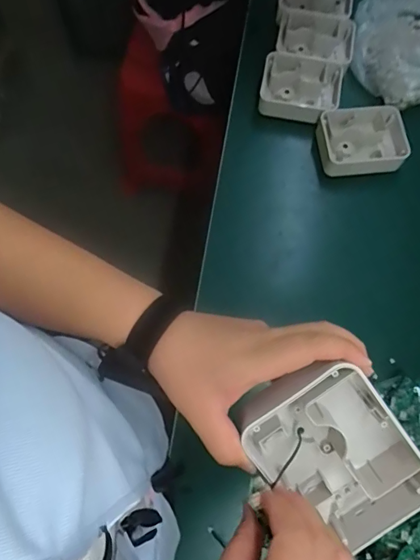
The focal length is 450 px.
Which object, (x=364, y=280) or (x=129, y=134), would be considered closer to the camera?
(x=364, y=280)

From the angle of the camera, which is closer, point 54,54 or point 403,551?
point 403,551

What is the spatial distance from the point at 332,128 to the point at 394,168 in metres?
0.114

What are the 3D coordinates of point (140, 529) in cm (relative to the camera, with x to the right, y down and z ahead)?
(-4.5, 16.1, 29.0)

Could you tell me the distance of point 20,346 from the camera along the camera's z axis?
0.802 ft

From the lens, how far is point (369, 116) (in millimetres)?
707

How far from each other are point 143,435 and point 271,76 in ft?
1.927

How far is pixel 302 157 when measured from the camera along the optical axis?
70.8 centimetres

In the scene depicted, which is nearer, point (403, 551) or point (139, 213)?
point (403, 551)

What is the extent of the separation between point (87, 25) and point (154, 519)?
1.418 metres

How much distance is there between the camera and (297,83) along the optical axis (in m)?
0.730

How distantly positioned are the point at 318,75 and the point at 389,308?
39.2cm

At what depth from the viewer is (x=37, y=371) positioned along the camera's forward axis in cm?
24.5

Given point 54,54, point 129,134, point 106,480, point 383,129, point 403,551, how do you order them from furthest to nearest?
point 54,54 → point 129,134 → point 383,129 → point 403,551 → point 106,480

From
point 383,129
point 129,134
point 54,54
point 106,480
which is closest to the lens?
point 106,480

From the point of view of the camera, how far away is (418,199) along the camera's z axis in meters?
0.681

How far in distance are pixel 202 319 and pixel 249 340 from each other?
0.047m

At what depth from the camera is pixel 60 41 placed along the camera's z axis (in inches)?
53.51

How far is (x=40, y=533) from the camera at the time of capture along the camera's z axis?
7.67 inches

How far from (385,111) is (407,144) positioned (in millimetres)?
71

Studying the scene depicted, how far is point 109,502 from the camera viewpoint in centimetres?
24.0

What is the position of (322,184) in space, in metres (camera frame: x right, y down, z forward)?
(0.175, -0.149, 0.700)

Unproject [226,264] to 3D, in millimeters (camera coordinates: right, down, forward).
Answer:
(28, -25, 740)
